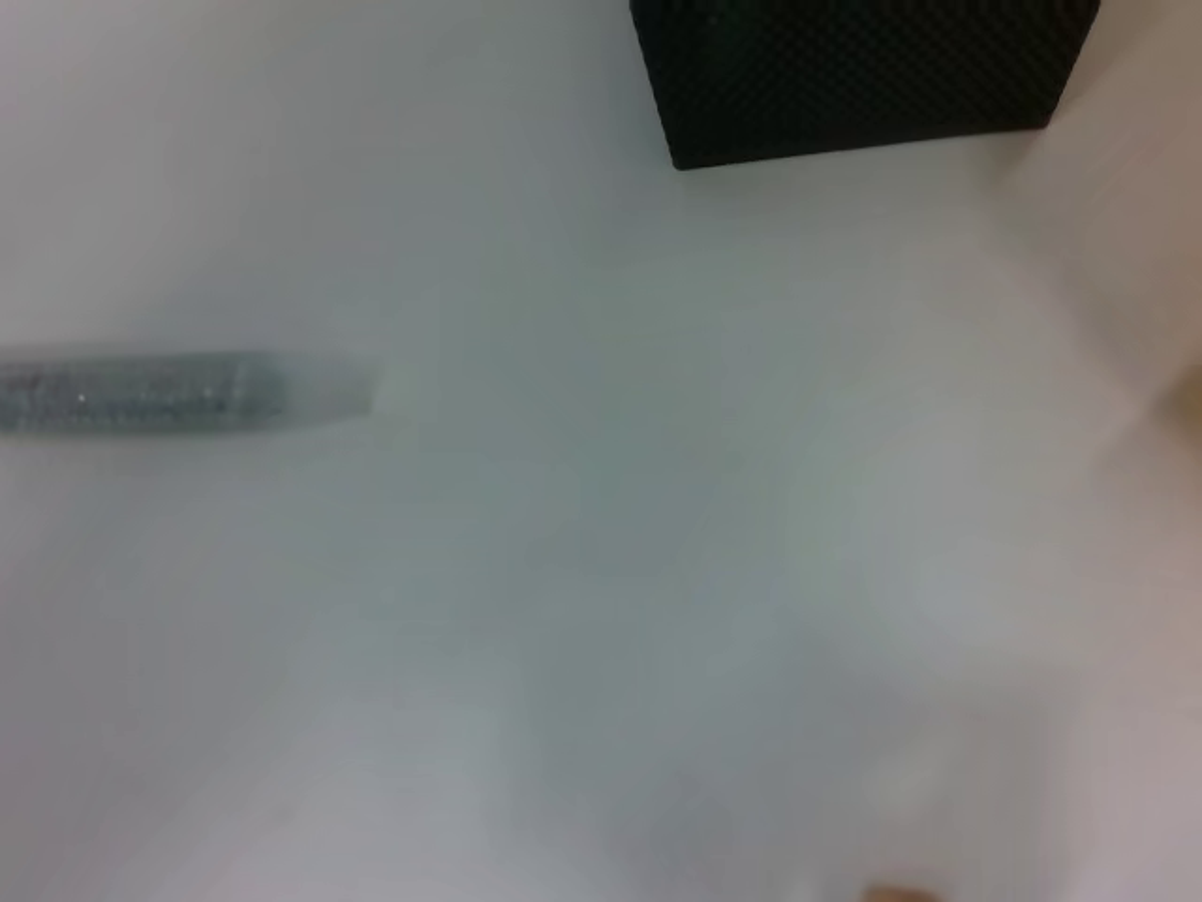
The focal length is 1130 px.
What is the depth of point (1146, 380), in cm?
20.6
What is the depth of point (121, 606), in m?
0.228
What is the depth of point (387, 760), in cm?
21.4
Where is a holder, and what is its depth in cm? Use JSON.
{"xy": [862, 76], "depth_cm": 19.5}
